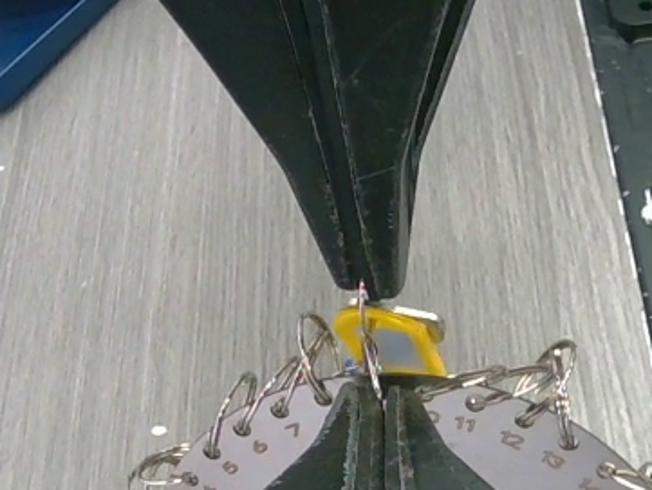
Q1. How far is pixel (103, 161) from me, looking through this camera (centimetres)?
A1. 35.6 cm.

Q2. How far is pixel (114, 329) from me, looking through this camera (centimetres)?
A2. 30.7 cm.

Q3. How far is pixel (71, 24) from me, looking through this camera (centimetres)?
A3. 39.5 cm.

